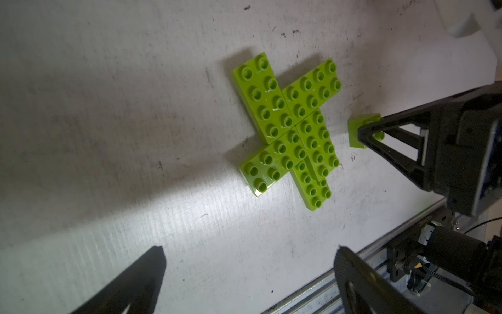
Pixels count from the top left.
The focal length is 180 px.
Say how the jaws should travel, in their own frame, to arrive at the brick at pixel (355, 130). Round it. right 5 inches; up 1 inch; forward 5 inches
